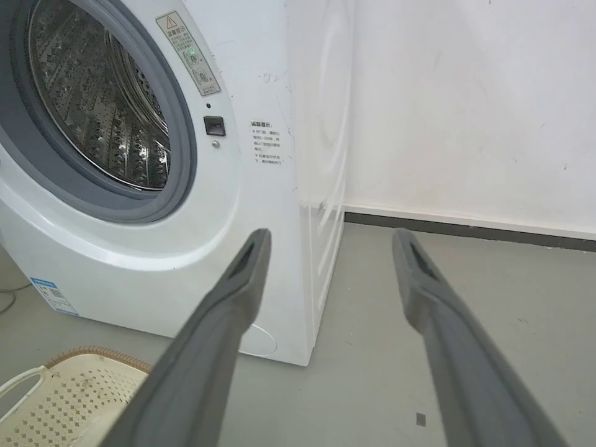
Looking through the camera, the point at (420, 41) is about 66 centimetres away.
Of the point at (36, 97) and the point at (103, 144), the one nearer the lens is the point at (36, 97).
For the point at (30, 25) versus the point at (126, 27), the deeper object is the point at (30, 25).
Taking depth into account, the point at (30, 25) and the point at (103, 144) are 31 centimetres apart.
